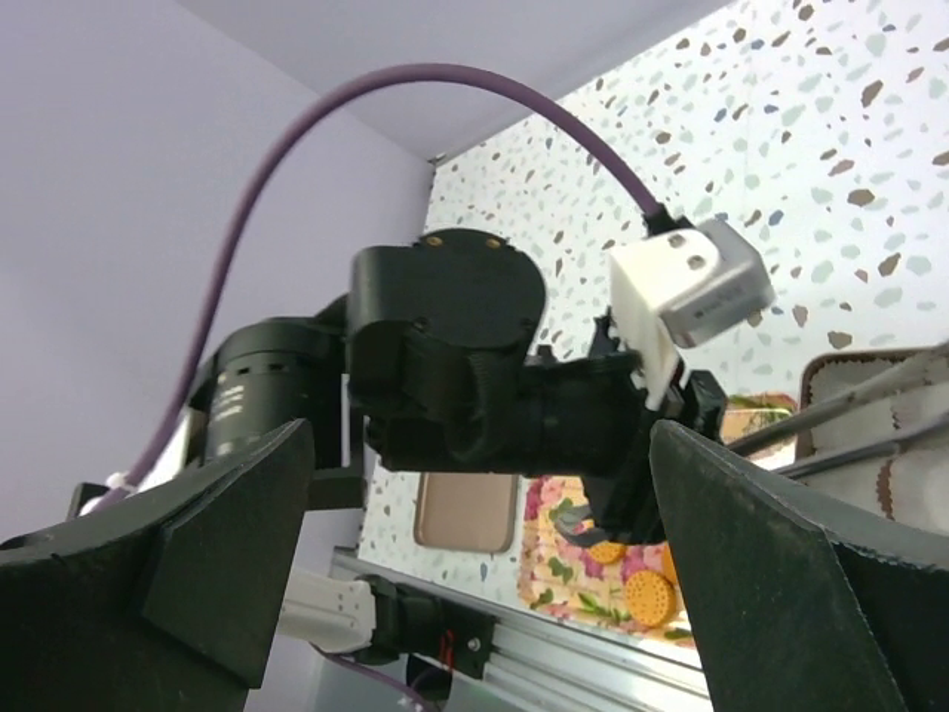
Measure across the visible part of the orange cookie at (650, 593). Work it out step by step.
Actual size ≈ 4.6 cm
Edges: (650, 571), (650, 626)
Apparent size = 626 - 571 = 55 px
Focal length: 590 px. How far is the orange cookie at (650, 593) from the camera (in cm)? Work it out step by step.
Distance from the camera = focal length · actual size / apparent size = 590 · 4.6 / 55 = 49.3 cm
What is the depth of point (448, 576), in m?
0.74
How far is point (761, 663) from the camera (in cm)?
9.0
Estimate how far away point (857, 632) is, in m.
0.07
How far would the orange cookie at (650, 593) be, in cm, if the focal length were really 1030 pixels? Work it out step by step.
Distance from the camera = focal length · actual size / apparent size = 1030 · 4.6 / 55 = 86.1 cm
